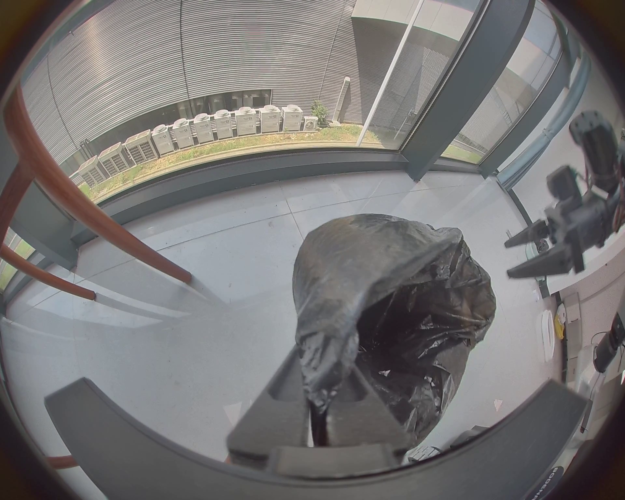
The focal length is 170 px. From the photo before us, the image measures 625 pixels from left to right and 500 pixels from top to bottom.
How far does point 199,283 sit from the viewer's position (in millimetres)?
355

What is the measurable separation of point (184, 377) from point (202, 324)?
0.441 feet

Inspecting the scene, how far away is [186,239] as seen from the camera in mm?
391

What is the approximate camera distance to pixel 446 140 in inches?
20.22

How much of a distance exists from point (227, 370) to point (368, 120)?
87.8cm

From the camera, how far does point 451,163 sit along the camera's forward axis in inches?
36.22

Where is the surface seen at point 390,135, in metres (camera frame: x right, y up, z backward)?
(0.353, 0.517, -0.633)

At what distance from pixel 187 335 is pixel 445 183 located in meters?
1.376

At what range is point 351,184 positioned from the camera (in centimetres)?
60.7

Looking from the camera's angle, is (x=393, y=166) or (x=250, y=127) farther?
(x=393, y=166)

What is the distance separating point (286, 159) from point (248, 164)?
0.128 metres

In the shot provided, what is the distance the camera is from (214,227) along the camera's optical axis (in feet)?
1.387

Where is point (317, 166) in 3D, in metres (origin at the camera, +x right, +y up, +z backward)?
(0.018, 0.288, -0.549)

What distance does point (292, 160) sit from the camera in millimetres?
520

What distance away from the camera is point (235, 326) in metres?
0.335

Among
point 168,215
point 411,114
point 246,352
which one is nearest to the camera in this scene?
point 246,352

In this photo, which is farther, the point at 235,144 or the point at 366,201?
the point at 366,201

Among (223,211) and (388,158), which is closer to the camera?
(223,211)

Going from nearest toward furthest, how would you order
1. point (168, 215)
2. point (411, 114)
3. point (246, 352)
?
1. point (246, 352)
2. point (168, 215)
3. point (411, 114)

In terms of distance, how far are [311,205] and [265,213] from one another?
142 millimetres

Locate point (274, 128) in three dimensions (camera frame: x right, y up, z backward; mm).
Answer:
(-116, 375, -444)

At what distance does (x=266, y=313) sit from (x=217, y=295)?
12.4 centimetres

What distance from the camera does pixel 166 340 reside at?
281 mm
